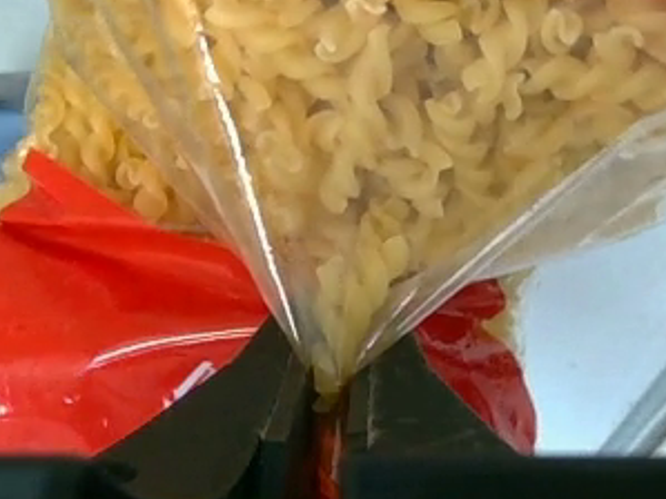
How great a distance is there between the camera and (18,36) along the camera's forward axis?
0.392 meters

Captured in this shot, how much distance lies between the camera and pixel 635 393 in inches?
16.13

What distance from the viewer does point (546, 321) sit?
0.405 metres

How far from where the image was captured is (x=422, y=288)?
0.437ft
